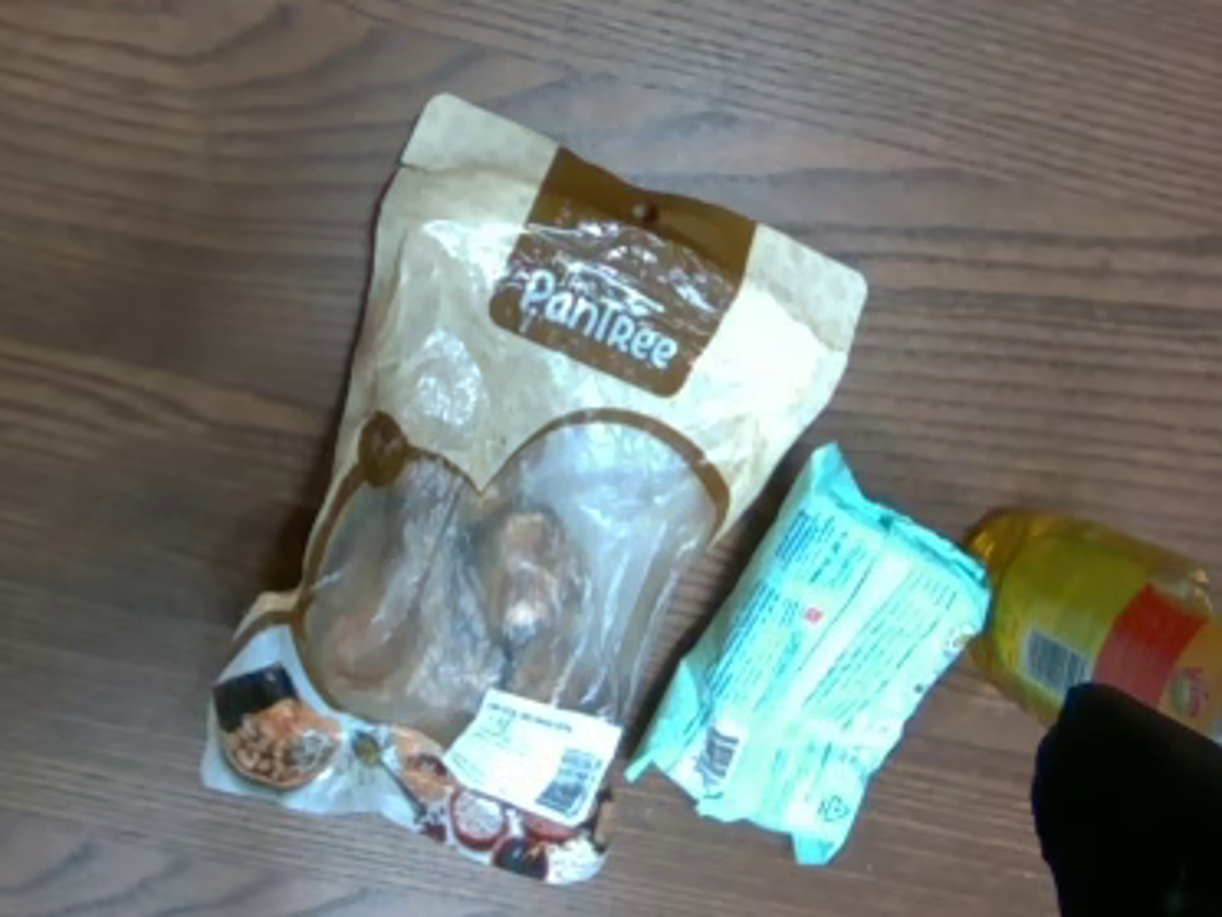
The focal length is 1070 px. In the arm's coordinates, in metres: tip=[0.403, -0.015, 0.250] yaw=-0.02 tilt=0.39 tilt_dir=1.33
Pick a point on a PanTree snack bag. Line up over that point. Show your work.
PanTree snack bag: pixel (609, 333)
Spot straight below the gripper: (395, 421)
Offset right in the picture: about 0.066 m
Offset up in the picture: about 0.026 m
Picture right, in the arm's axes = (cos(yaw), sin(yaw)) = (cos(-0.02), sin(-0.02)) = (1.000, -0.020)
Picture up, in the arm's axes = (-sin(yaw), cos(yaw)) = (0.020, 1.000)
Move = offset right * picture right + offset up * picture up = 0.066 * (1.000, -0.020) + 0.026 * (0.020, 1.000) = (0.067, 0.025) m
Goal = tip + move = (0.403, -0.015) + (0.067, 0.025) = (0.470, 0.010) m
Distance to move = sqrt(0.067^2 + 0.025^2) = 0.072 m
Lined up before moving (within 0.02 m)? 0.072 >= 0.02, so no
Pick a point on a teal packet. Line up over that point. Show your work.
Teal packet: pixel (849, 616)
Spot straight below the gripper: (395, 421)
Offset right in the picture: about 0.143 m
Offset up in the picture: about -0.062 m
Picture right, in the arm's axes = (cos(yaw), sin(yaw)) = (cos(-0.02), sin(-0.02)) = (1.000, -0.020)
Picture up, in the arm's axes = (-sin(yaw), cos(yaw)) = (0.020, 1.000)
Move = offset right * picture right + offset up * picture up = 0.143 * (1.000, -0.020) + (-0.062) * (0.020, 1.000) = (0.142, -0.065) m
Goal = tip + move = (0.403, -0.015) + (0.142, -0.065) = (0.545, -0.080) m
Distance to move = sqrt(0.142^2 + (-0.065)^2) = 0.156 m
Lined up before moving (within 0.02 m)? 0.156 >= 0.02, so no
